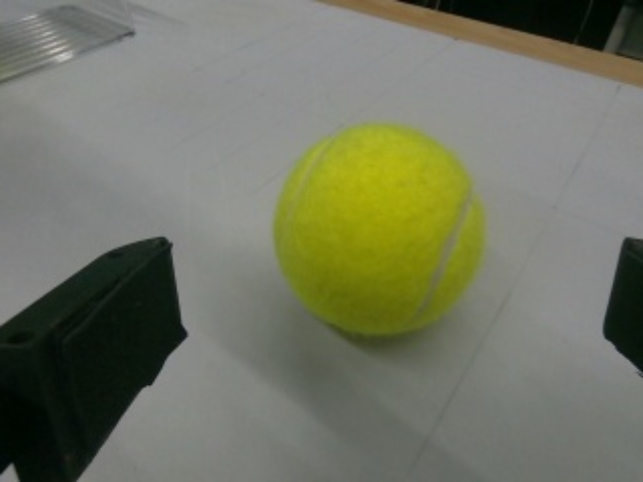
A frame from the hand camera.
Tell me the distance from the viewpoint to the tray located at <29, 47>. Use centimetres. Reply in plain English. The tray located at <29, 47> lies at roughly 31.8 centimetres from the camera.
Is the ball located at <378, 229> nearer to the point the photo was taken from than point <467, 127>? yes
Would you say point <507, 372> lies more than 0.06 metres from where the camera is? yes
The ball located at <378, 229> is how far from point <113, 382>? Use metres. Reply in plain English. The actual distance between point <113, 382> and the ball located at <378, 229> is close to 0.065 metres.
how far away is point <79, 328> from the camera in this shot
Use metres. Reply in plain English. From the lens, point <79, 328> is about 0.063 metres away.
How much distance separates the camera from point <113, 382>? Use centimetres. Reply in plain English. The distance from the camera to point <113, 382> is 7.1 centimetres.
